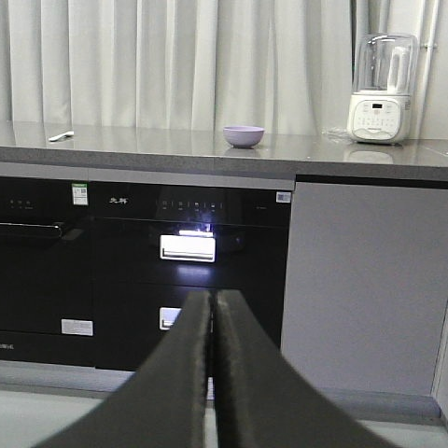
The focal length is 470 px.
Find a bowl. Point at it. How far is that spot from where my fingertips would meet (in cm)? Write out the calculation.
Where the fingertips would meet: pixel (216, 326), depth ~ 12.0 cm
Bowl: pixel (239, 135), depth ~ 139.8 cm
Forward = object depth - fingertip depth = 139.8 - 12.0 = 127.8 cm
Right of the fingertips ~ 7.1 cm
Down from the fingertips ~ -25.2 cm
Straight-line distance = sqrt(forward**2 + right**2 + down**2) = sqrt(127.8**2 + 7.1**2 + (-25.2)**2) = 130.5 cm
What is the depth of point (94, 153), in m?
1.300
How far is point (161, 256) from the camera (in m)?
1.388
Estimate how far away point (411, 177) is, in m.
1.245
